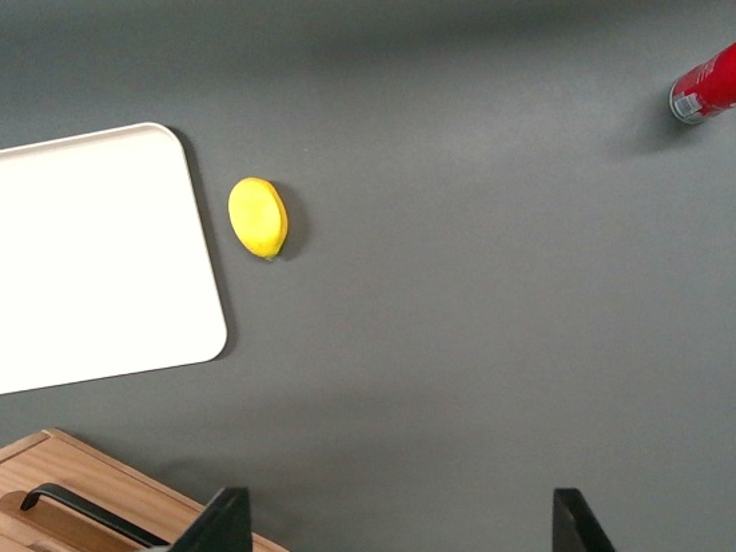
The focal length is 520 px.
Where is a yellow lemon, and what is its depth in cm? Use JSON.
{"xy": [257, 210], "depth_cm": 53.5}
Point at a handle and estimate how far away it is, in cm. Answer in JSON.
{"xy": [52, 491], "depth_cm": 50.0}
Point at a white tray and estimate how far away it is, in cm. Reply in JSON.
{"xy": [106, 290], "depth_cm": 59.1}
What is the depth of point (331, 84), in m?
0.548
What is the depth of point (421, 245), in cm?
57.8
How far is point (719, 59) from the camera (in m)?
0.449
